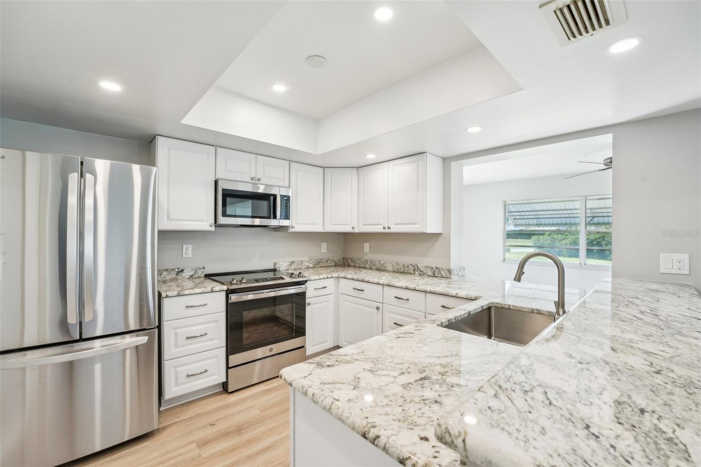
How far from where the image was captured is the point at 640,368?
70cm

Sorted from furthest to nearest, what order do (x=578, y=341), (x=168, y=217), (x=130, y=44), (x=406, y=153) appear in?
(x=406, y=153), (x=168, y=217), (x=130, y=44), (x=578, y=341)

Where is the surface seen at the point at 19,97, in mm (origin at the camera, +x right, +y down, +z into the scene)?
(-1946, -801, 1744)

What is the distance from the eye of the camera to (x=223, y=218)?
264 cm

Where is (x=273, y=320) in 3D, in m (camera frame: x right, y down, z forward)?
(-0.70, 0.78, 2.68)

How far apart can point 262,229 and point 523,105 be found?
2.62 meters

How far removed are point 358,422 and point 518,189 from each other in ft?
20.2

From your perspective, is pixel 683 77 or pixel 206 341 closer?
pixel 683 77

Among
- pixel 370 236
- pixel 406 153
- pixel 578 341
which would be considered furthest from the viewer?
pixel 370 236

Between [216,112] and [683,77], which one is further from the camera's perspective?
[216,112]

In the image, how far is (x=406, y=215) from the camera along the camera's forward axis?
3027 mm

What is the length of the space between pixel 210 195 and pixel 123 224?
87 centimetres

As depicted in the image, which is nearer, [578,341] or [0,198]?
[578,341]

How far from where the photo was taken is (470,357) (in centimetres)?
101

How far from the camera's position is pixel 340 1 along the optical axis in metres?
1.41

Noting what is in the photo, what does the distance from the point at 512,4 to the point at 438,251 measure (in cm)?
232

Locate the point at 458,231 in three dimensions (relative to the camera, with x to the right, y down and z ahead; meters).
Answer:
(1.13, -0.02, 3.11)

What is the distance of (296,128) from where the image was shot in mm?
2764

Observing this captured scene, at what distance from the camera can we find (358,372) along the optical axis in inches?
35.4

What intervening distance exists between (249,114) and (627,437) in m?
2.71

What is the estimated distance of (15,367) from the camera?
1500 mm

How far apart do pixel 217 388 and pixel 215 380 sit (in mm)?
174

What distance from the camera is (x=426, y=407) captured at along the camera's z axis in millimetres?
722
